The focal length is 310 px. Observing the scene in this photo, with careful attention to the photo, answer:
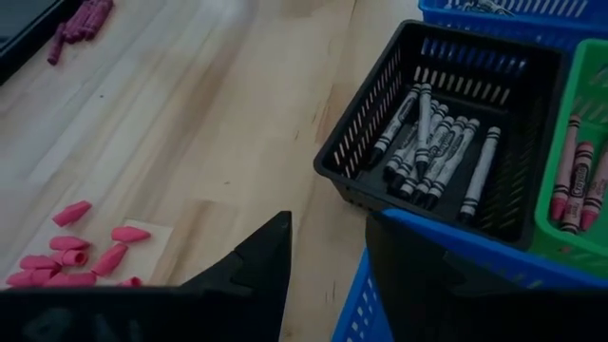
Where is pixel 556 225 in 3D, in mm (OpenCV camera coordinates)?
(156, 32, 190)

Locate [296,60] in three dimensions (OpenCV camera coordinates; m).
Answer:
(-0.009, -0.116, 0.313)

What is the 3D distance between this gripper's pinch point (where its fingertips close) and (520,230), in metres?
0.10

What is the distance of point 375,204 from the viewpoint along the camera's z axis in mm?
182

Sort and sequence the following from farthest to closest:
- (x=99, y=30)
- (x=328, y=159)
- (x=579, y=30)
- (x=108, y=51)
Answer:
1. (x=99, y=30)
2. (x=108, y=51)
3. (x=579, y=30)
4. (x=328, y=159)

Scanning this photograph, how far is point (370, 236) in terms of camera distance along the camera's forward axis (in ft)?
0.33

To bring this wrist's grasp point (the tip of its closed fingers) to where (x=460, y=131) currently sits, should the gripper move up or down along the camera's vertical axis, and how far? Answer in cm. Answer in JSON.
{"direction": "up", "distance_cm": 5.1}

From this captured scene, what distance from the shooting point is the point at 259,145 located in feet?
0.85

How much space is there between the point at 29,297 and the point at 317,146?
22.5 centimetres

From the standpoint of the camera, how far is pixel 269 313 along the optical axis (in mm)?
67

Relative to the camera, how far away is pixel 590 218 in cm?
18.4

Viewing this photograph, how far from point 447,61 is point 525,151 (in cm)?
9.7

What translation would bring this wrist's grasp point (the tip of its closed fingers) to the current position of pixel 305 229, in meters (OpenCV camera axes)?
(-0.010, 0.020, 0.105)

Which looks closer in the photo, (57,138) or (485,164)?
(485,164)

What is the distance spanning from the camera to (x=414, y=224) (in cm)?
14.8

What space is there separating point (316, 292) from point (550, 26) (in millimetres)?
240

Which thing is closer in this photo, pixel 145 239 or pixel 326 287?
pixel 326 287

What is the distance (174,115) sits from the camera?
29.3 cm

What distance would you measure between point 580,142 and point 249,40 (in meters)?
0.32

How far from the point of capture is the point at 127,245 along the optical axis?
8.84 inches

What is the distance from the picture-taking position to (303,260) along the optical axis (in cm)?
20.3

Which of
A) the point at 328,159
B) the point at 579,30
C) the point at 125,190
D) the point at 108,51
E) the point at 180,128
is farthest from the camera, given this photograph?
the point at 108,51

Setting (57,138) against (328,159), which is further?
(57,138)

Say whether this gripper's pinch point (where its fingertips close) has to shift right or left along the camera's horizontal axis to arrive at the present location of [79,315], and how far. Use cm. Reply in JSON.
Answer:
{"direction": "left", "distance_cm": 3.5}

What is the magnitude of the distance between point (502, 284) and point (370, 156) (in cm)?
17.6

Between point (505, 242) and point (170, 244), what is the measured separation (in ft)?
0.68

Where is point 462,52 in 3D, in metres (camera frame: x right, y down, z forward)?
(0.119, -0.092, 0.232)
